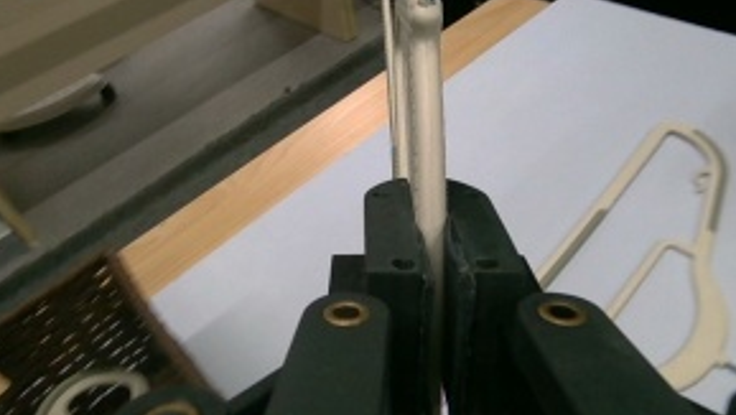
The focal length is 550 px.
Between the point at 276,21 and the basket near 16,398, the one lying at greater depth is the point at 276,21.
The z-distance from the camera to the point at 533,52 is 62.6 cm.
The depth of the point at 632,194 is 46.4 cm.
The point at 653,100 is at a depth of 53.9 cm.
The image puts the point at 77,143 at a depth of 168.3 cm.
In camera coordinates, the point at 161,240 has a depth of 53.2 cm.
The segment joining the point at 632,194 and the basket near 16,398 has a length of 47.8 cm.
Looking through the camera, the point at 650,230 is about 43.7 cm away.
